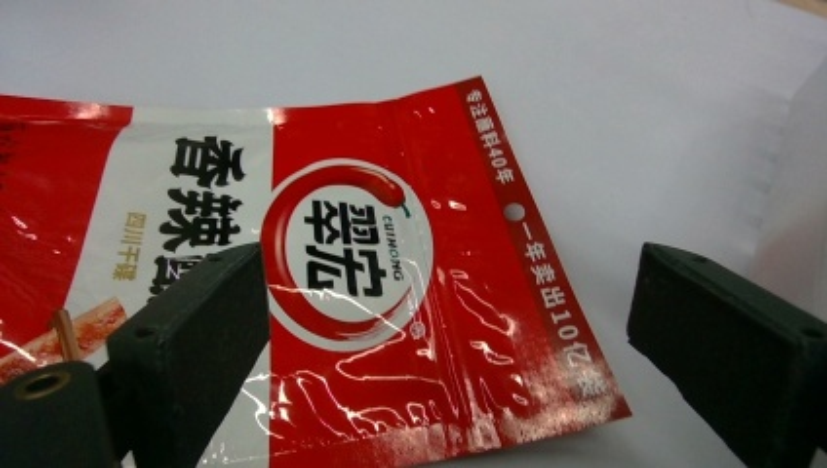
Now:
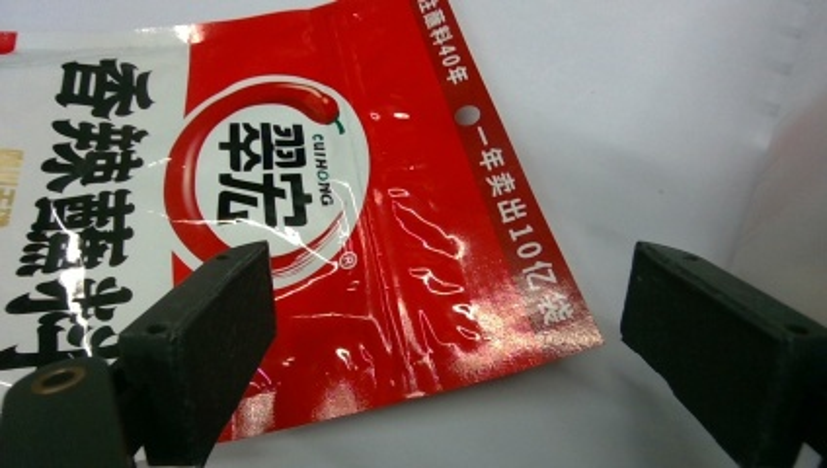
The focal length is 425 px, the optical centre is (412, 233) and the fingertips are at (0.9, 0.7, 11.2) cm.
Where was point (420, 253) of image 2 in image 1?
[478, 328]
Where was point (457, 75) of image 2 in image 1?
[504, 175]
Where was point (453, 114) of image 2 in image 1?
[502, 209]
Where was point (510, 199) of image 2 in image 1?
[551, 288]
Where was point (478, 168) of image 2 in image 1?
[524, 259]
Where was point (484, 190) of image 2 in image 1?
[529, 277]
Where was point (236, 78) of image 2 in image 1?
[314, 159]
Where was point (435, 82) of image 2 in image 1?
[486, 180]
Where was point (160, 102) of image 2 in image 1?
[251, 175]
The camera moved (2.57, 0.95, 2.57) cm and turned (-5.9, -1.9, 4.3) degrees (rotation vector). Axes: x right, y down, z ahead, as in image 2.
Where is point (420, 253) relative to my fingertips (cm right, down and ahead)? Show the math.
In image 1: (478, 328)
Lens distortion: small
Corrected for the turn = (478, 328) rotated by (5.9, 1.9, -4.3) degrees = (497, 278)
Shift in x = 497 - 420 = 77 px
Pixels from centre = 497 - 412 = 85 px
Depth = (focal length * move right - pixels from centre * move ahead) / shift = (425 * 2.57 - 85 * 2.57) / 77 = (1092.25 - 218.45) / 77 = 873.8 / 77 = 11.3 cm
Right of the camera = (x - centre x) * depth / focal length = (420 - 412) * 11.3 / 425 = 0.2 cm
Down from the camera = (y - centre y) * depth / focal length = (253 - 233) * 11.3 / 425 = 0.5 cm
Offset = (right, down, depth) - fingertips = (0.2, 0.5, 11.3) - (0.9, 0.7, 11.2) = (-0.7, -0.2, 0.1) cm
Would the fingertips close on that exact spot? yes
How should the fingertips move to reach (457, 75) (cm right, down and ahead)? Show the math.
In image 1: (504, 175)
Lens distortion: small
Corrected for the turn = (504, 175) rotated by (5.9, 1.9, -4.3) degrees = (515, 121)
Shift in x = 515 - 457 = 58 px
Pixels from centre = 515 - 412 = 103 px
Depth = (focal length * move right - pixels from centre * move ahead) / shift = (425 * 2.57 - 103 * 2.57) / 58 = (1092.25 - 264.71) / 58 = 827.54 / 58 = 14.3 cm
Right of the camera = (x - centre x) * depth / focal length = (457 - 412) * 14.3 / 425 = 1.5 cm
Down from the camera = (y - centre y) * depth / focal length = (75 - 233) * 14.3 / 425 = -5.3 cm
Offset = (right, down, depth) - fingertips = (1.5, -5.3, 14.3) - (0.9, 0.7, 11.2) = (0.6, -6.0, 3.1) cm
Would the fingertips close on that exact spot? no
